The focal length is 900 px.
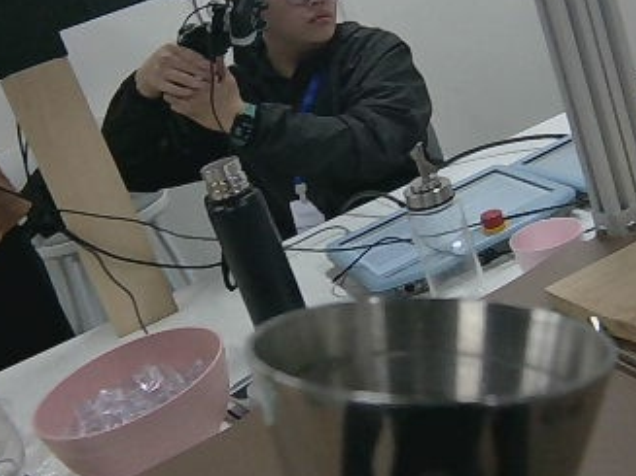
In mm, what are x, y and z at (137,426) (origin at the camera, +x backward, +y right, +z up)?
(-818, -160, -166)

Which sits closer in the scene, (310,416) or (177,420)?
(310,416)

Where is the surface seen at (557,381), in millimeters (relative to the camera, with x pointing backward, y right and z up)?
(-228, 60, -36)

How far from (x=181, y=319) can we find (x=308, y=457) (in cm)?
111.7

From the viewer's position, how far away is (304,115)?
1.507 meters

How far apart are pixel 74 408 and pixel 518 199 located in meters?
0.611

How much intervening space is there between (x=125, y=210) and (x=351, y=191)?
17.38 inches

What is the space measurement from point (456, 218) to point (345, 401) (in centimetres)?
76.4

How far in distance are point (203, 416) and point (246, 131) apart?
2.201 feet

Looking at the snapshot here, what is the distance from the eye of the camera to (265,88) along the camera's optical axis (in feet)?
5.906

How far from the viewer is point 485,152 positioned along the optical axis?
1487 mm

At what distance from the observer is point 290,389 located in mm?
185

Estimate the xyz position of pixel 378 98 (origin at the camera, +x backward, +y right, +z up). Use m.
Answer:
(-1.626, 0.109, 0.254)

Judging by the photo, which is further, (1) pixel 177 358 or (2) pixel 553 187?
(2) pixel 553 187

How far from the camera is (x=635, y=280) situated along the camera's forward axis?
2.245ft

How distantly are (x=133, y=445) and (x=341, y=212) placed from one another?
722 mm

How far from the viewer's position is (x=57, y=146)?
4.032ft

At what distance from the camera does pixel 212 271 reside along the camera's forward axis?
1434mm

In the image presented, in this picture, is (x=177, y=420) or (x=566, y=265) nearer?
(x=566, y=265)

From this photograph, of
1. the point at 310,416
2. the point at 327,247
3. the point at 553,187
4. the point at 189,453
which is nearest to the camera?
the point at 310,416

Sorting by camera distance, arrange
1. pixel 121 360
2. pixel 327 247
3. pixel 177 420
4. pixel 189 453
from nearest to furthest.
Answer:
pixel 189 453
pixel 177 420
pixel 121 360
pixel 327 247

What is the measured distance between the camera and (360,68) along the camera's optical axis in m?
1.678

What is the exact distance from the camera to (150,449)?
0.832m
